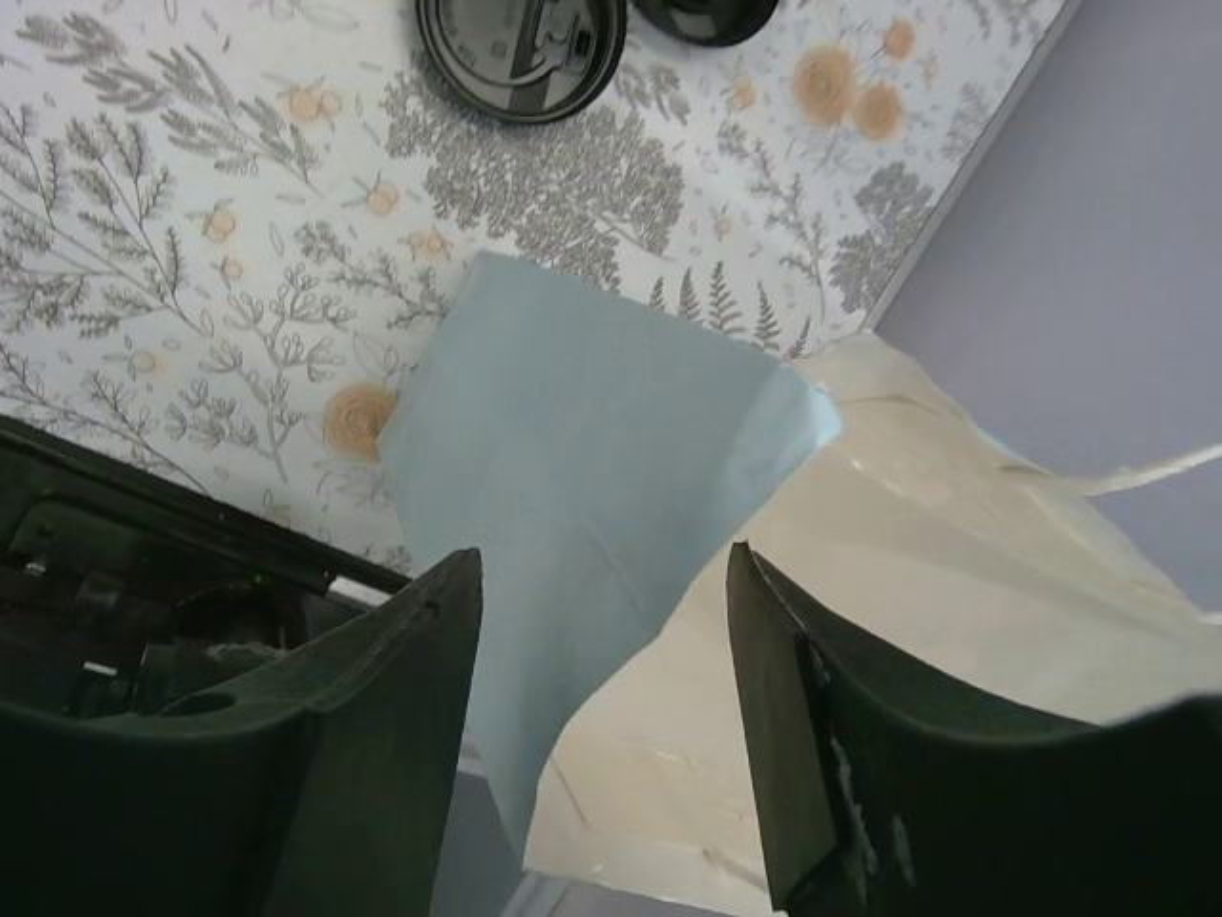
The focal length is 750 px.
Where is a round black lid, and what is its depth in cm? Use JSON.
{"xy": [527, 62], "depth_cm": 34.0}
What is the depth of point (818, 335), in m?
0.46
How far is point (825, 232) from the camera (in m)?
0.44
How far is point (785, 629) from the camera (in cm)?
10.2
